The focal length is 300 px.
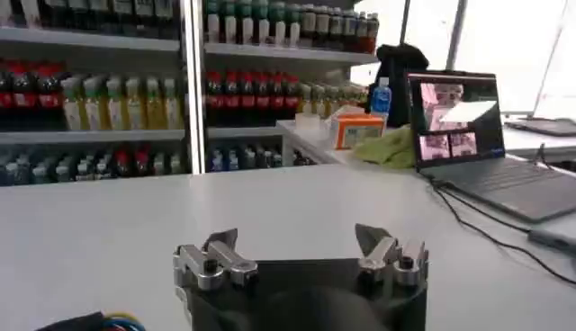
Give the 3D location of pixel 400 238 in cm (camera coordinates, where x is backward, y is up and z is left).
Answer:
(-42.6, -9.7, -15.7)

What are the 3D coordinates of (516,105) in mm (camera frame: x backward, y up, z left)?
(-2861, 634, -2180)

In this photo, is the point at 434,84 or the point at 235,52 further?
the point at 235,52

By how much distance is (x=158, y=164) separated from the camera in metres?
1.302

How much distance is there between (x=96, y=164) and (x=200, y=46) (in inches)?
26.72

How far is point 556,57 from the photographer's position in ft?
9.035

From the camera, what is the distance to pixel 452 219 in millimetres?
490

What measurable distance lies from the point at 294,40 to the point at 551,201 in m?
1.155

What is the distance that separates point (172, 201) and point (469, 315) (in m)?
0.438

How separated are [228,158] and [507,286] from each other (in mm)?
1258

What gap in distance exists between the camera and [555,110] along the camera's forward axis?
2870mm

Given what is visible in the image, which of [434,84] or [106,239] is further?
[434,84]

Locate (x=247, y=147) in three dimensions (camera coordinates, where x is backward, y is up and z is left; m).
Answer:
(-1.519, 0.117, 0.227)

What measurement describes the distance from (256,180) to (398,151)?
37.4 cm

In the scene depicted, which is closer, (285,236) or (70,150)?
(285,236)

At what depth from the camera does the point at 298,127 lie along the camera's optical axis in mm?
1147

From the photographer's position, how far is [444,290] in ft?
1.076

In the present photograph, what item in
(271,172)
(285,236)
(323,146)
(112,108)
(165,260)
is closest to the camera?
(165,260)

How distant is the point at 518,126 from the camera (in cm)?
146.9

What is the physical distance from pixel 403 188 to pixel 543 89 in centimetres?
333.1

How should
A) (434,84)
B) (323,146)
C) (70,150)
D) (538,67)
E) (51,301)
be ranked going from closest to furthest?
(51,301)
(434,84)
(323,146)
(70,150)
(538,67)

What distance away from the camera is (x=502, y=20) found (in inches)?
96.19

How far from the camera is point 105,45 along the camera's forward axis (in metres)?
1.109
